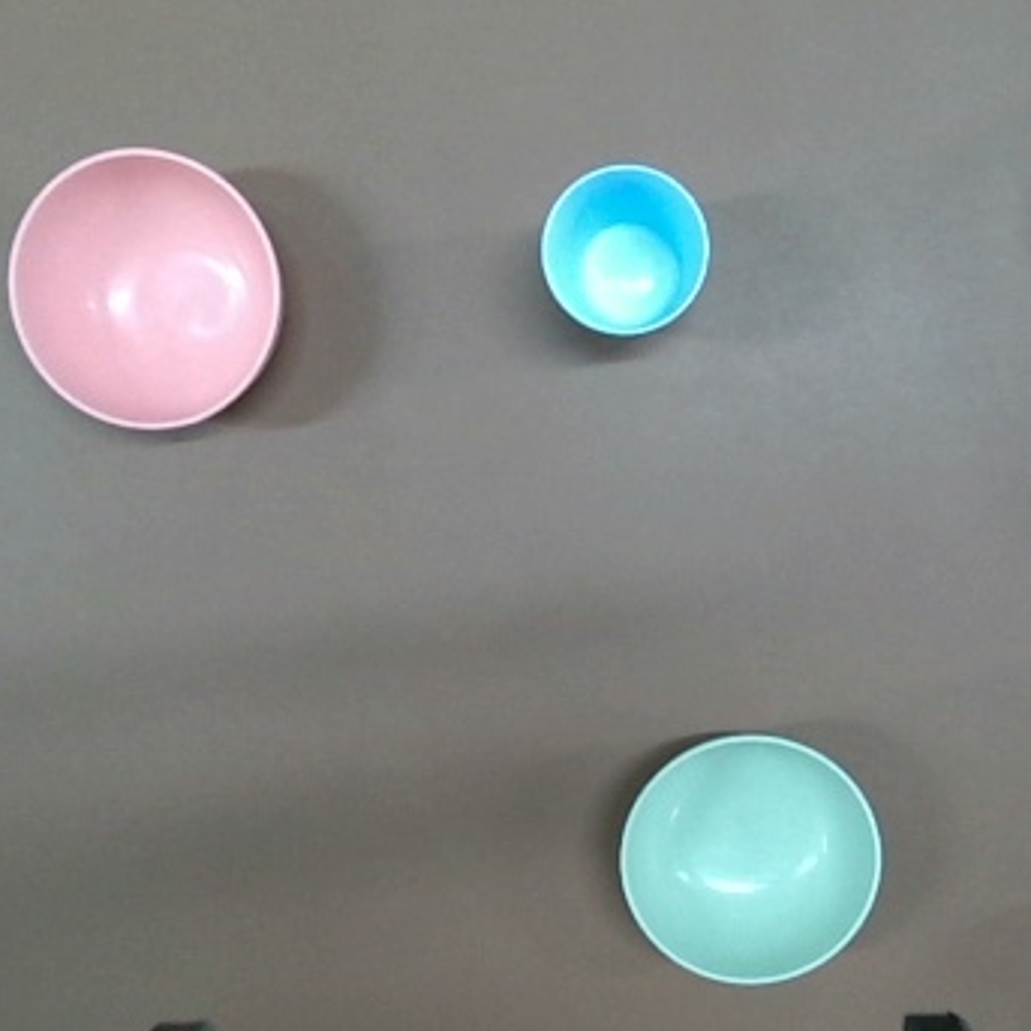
> If the picture stays fixed, which way must the frame move to put the pink bowl near (142, 290) in the centre, right or left? Answer in JSON.
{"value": "left"}
> To drag the pink bowl near (142, 290) toward the centre of the photo, which way should it be pulled, right or left? Answer in JSON.
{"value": "right"}
